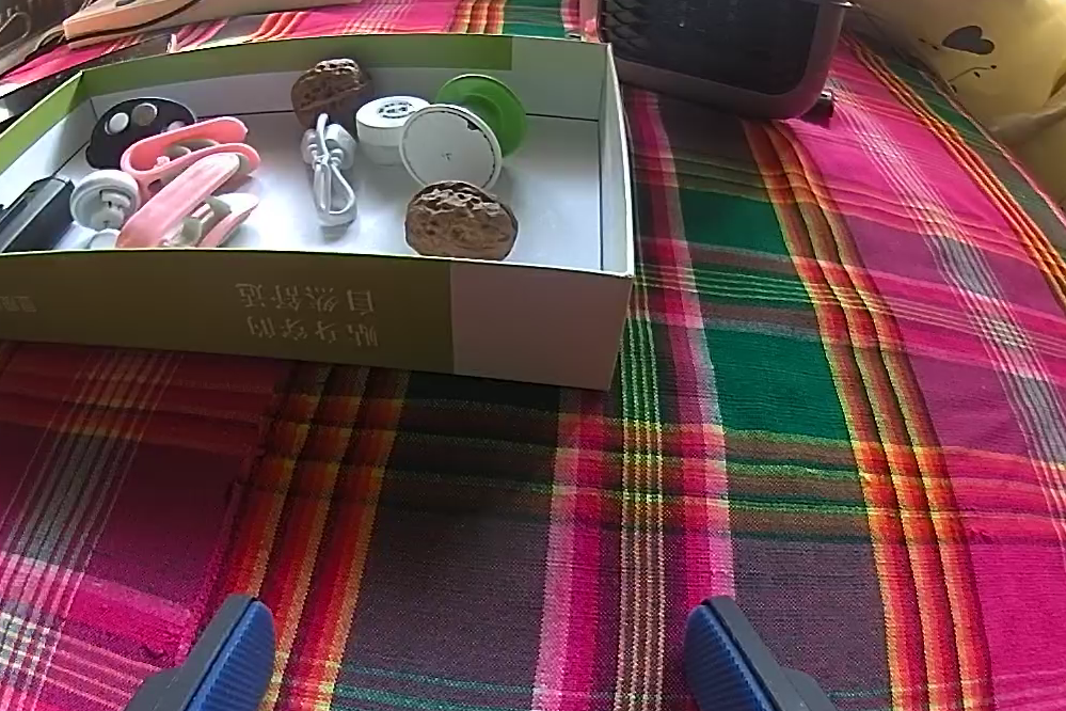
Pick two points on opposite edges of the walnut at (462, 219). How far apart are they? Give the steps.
Real size ≈ 2.9 cm
Opposite edges: (407, 216), (516, 222)
Apparent size = √((516 − 407)² + (222 − 216)²) = 109 px
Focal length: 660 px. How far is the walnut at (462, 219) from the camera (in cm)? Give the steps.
Depth = focal length × real size ÷ apparent size = 660 × 2.9 ÷ 109 = 17.6 cm
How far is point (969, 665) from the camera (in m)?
0.111
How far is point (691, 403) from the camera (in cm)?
15.6
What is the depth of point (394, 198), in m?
0.206
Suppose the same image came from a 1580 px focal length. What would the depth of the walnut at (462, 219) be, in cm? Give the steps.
Depth = focal length × real size ÷ apparent size = 1580 × 2.9 ÷ 109 = 42.0 cm
